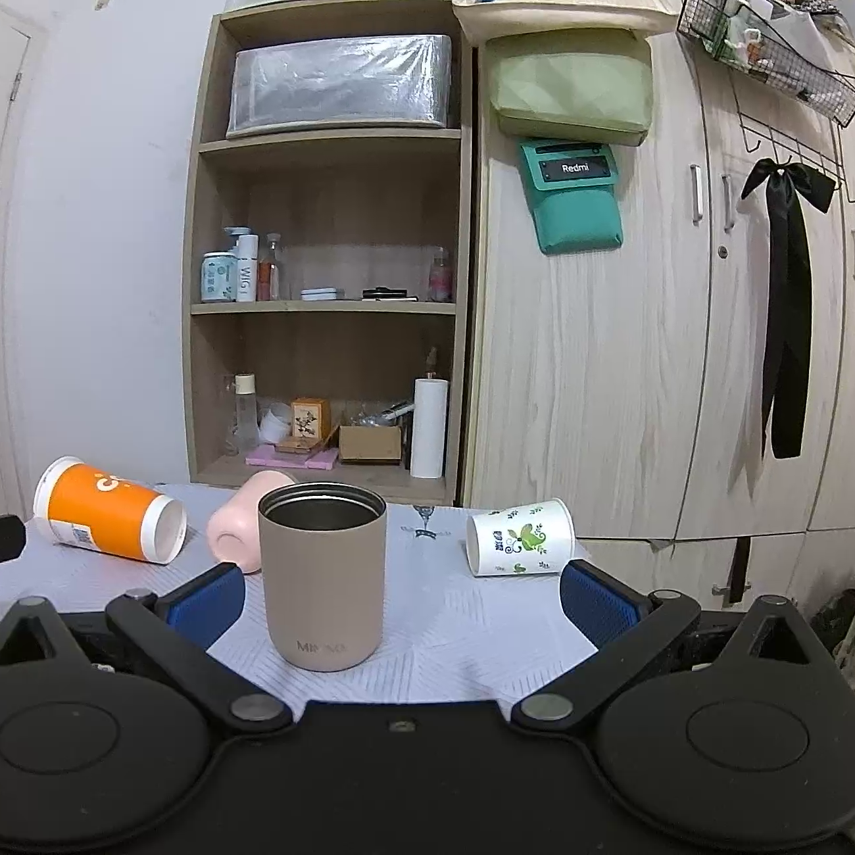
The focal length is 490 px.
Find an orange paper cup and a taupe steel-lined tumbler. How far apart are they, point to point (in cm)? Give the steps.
Orange paper cup: pixel (90, 509), depth ≈ 35.9 cm
Taupe steel-lined tumbler: pixel (320, 533), depth ≈ 24.8 cm
Offset in the image plane ≈ 22.8 cm
Depth offset = 35.9 - 24.8 = 11.1 cm
Total distance = sqrt(offset in the image plane^2 + depth offset^2) = sqrt(22.8^2 + 11.1^2) = 25.4 cm
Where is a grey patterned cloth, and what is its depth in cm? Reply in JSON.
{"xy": [463, 636], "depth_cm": 32.5}
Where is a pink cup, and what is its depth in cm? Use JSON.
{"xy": [233, 533], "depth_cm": 36.7}
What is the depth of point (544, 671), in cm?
28.6
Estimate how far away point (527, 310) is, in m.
0.684
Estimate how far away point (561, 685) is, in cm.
6.1
